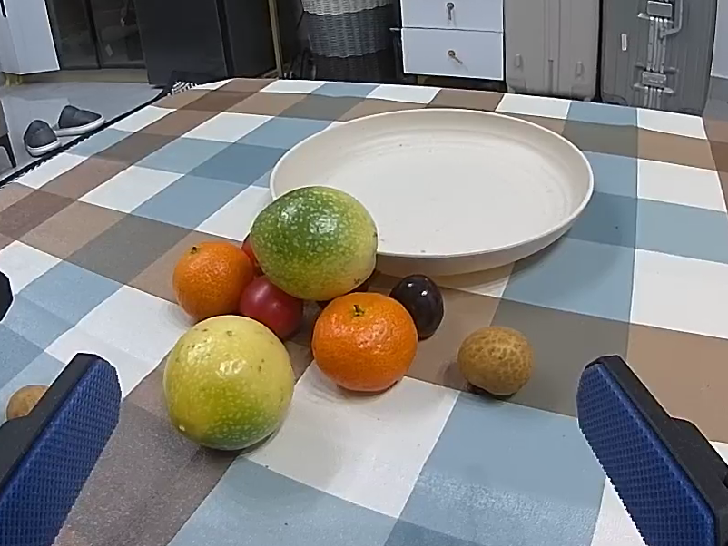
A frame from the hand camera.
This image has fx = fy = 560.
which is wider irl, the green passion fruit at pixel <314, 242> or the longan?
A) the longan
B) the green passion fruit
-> B)
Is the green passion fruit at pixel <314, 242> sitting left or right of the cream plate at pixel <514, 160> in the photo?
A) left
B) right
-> A)
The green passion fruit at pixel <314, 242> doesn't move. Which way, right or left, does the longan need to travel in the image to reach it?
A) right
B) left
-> B)
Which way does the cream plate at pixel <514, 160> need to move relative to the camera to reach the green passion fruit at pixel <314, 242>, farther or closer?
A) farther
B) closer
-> B)
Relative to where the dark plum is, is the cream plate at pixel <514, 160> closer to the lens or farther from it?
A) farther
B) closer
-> A)
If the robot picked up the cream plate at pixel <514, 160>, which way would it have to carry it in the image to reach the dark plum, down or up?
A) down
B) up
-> A)
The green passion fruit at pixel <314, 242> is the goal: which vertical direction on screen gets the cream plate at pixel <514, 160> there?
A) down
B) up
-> A)
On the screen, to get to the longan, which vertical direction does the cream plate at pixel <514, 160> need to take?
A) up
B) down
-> B)
